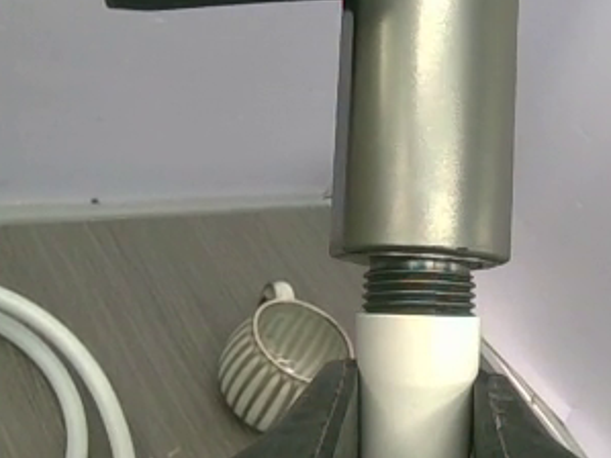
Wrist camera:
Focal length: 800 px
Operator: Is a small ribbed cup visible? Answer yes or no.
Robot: Yes.
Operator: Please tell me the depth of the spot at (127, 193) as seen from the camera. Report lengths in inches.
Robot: 33.2 inches.
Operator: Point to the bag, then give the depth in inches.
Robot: I don't see the bag anywhere in the frame.
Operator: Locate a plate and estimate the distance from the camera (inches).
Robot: The camera can't see the plate from here.
